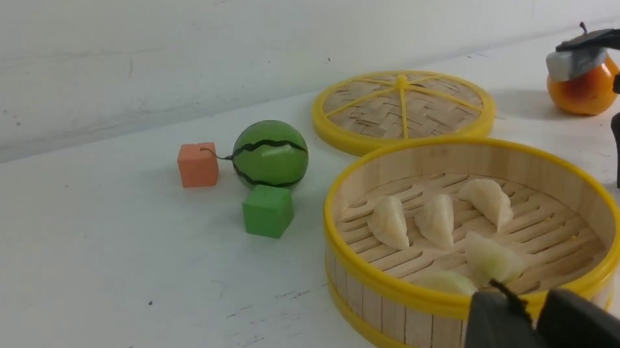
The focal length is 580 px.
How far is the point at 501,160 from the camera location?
20.91 inches

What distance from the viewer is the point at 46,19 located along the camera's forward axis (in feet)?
2.045

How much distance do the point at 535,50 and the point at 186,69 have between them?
51.7 centimetres

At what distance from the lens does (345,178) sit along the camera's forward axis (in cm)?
48.3

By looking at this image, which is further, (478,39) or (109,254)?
(478,39)

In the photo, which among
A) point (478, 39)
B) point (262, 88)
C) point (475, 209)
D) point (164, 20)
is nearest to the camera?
point (475, 209)

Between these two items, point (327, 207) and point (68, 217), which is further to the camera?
point (68, 217)

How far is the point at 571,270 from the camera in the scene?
1.396ft

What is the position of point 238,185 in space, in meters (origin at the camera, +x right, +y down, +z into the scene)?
(-0.075, 0.012, 0.607)

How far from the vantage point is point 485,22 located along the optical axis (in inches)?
33.98

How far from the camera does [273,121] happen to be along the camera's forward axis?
56.0cm

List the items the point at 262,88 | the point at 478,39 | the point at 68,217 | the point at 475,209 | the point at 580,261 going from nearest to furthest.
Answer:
the point at 580,261 < the point at 475,209 < the point at 68,217 < the point at 262,88 < the point at 478,39

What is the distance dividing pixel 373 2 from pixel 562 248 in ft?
1.451

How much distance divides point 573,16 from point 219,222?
2.233ft

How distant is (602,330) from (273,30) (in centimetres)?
67.3

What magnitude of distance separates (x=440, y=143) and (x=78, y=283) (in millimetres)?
342

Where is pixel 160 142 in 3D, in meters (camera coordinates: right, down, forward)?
(-0.179, -0.038, 0.699)

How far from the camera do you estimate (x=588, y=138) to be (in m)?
0.652

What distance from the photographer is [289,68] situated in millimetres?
769

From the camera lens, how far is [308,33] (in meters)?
0.754

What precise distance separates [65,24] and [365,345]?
0.470m

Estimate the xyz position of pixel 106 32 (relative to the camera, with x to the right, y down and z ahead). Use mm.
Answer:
(-227, -158, 654)
